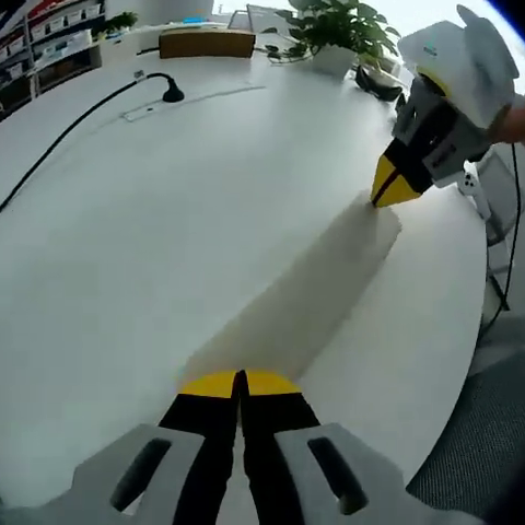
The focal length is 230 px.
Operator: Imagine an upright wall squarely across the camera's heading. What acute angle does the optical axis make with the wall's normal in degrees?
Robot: 61
